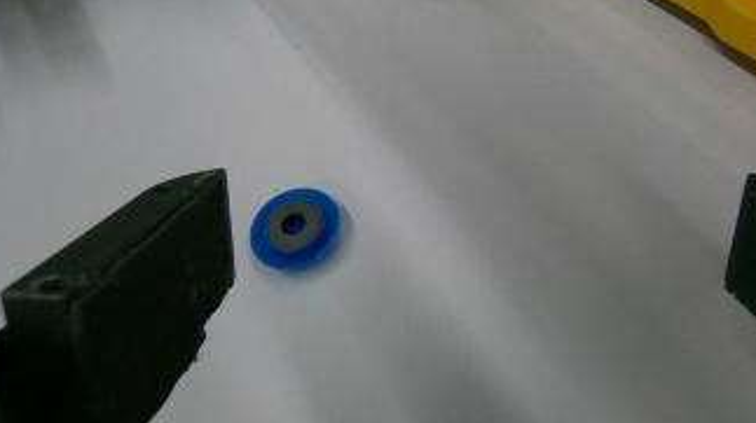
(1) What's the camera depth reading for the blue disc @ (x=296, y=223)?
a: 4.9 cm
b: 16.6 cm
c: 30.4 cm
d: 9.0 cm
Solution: b
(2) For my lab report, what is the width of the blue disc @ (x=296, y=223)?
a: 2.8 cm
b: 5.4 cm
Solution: a
